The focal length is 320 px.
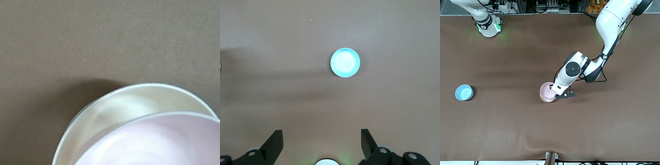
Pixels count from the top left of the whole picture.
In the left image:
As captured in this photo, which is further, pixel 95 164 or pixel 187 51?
pixel 187 51

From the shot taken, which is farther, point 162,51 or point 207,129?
point 162,51

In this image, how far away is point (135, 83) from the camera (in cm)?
23.2

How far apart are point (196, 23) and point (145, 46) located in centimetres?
4.1

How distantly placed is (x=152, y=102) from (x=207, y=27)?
67 mm

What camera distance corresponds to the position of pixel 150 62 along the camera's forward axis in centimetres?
23.4

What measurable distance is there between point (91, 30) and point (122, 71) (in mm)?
35

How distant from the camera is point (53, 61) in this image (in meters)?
0.216

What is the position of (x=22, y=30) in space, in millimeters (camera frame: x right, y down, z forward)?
(-57, -33, 209)

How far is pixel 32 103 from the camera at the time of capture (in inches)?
8.43

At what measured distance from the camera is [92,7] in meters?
0.220

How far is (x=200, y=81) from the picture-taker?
24.6cm

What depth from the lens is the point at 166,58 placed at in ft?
0.778

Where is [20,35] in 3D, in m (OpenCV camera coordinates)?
(-0.058, -0.030, 0.209)

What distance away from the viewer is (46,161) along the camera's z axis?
21.9 centimetres

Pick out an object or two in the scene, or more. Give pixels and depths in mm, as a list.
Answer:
- white bowl (114,116): 224 mm

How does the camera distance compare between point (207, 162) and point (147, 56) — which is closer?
point (207, 162)

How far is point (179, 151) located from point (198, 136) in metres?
0.019
